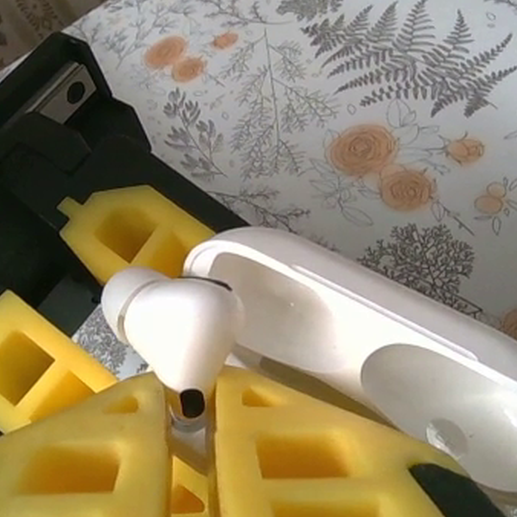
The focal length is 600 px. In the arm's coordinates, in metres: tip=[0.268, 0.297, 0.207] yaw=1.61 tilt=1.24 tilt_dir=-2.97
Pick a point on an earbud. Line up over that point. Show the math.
Earbud: at (164, 320)
Spot straight below the gripper: (189, 401)
Error right in the image ≈ 0.003 m
Error up in the image ≈ 0.004 m
Image right, in the arm's axes = (cos(yaw), sin(yaw)) = (cos(1.61), sin(1.61)) = (-0.039, 0.999)
Image up, in the arm's axes = (-sin(yaw), cos(yaw)) = (-0.999, -0.039)
Move = error right · image right + error up · image up = 0.003 · (-0.039, 0.999) + 0.004 · (-0.999, -0.039) = (-0.004, 0.003) m
Goal = tip + move = (0.268, 0.297) + (-0.004, 0.003) = (0.264, 0.300) m
Distance to move = √((-0.004)² + 0.003²) = 0.005 m
Already lined up (within 0.02 m)? 0.005 < 0.02, so yes
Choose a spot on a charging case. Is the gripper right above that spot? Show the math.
Charging case: at (377, 360)
Spot straight below the gripper: (189, 401)
Error right in the image ≈ 0.029 m
Error up in the image ≈ 0.000 m
Image right, in the arm's axes = (cos(yaw), sin(yaw)) = (cos(1.61), sin(1.61)) = (-0.039, 0.999)
Image up, in the arm's axes = (-sin(yaw), cos(yaw)) = (-0.999, -0.039)
Move = error right · image right + error up · image up = 0.029 · (-0.039, 0.999) + 0.000 · (-0.999, -0.039) = (-0.001, 0.029) m
Goal = tip + move = (0.268, 0.297) + (-0.001, 0.029) = (0.267, 0.326) m
Distance to move = √((-0.001)² + 0.029²) = 0.029 m
Lined up (within 0.02 m)? 0.029 ≥ 0.02, so no
